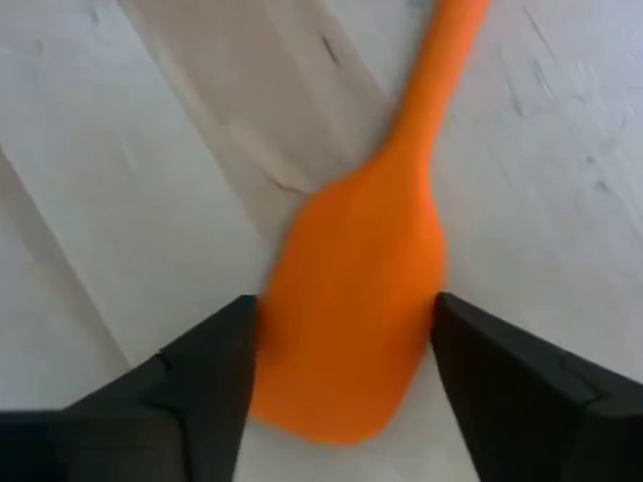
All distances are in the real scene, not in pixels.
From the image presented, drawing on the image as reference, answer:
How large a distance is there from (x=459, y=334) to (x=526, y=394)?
16 millimetres

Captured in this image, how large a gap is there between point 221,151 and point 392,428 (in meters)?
0.062

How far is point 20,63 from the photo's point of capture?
8.5 cm

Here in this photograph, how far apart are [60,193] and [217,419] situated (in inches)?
2.03

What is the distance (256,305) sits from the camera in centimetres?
8.6

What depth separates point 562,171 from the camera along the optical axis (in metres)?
0.088

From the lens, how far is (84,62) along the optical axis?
0.085 meters

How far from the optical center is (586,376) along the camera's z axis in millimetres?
66

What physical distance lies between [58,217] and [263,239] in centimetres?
3.9

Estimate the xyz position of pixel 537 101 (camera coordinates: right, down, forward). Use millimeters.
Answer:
(41, -27, 87)

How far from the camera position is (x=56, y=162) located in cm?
8.5

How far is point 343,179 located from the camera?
0.282 ft

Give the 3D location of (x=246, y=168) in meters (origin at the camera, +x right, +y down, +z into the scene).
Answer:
(-0.014, -0.014, 0.087)

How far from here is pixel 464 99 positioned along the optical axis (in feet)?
0.280

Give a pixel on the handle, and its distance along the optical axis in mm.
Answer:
(435, 63), 82 mm
